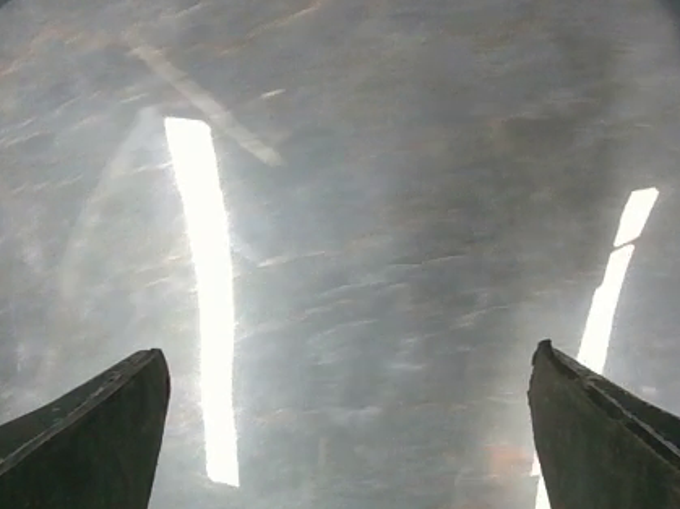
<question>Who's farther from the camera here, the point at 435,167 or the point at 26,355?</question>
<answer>point at 26,355</answer>
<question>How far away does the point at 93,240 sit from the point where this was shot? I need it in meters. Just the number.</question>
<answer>0.262</answer>
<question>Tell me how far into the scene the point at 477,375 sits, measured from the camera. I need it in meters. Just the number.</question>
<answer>0.247</answer>
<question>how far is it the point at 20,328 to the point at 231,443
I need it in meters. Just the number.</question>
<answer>0.094</answer>
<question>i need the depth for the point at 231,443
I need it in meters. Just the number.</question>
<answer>0.268</answer>
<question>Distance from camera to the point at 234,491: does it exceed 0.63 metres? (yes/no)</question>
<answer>No</answer>
